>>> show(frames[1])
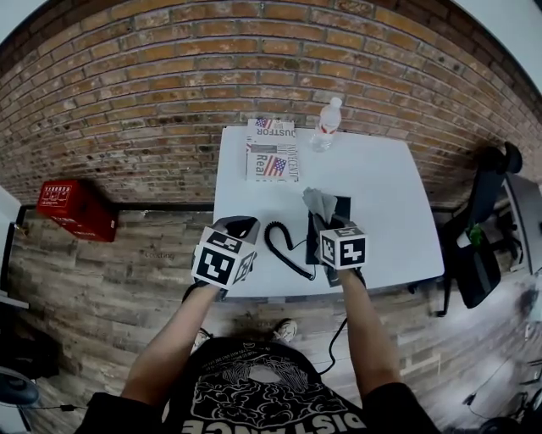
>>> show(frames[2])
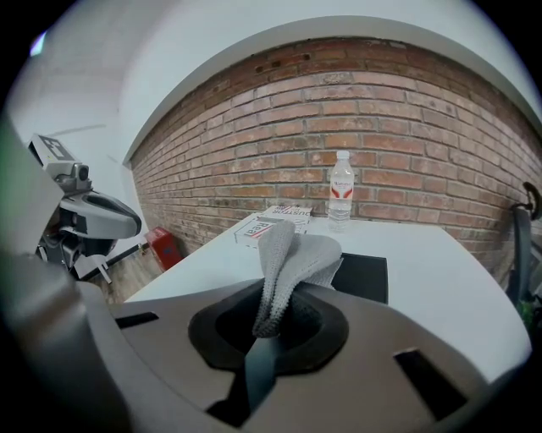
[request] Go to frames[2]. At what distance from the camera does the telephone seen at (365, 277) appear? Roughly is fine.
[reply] 10 cm
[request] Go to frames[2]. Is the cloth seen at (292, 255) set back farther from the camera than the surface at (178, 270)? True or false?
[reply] false
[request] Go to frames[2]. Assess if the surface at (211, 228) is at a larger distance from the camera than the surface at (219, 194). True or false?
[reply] true
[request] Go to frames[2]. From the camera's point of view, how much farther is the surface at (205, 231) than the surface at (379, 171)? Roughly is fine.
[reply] 50 cm
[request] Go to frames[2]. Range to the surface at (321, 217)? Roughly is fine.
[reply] 48 cm
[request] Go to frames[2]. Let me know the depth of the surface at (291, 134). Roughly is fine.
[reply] 41 cm
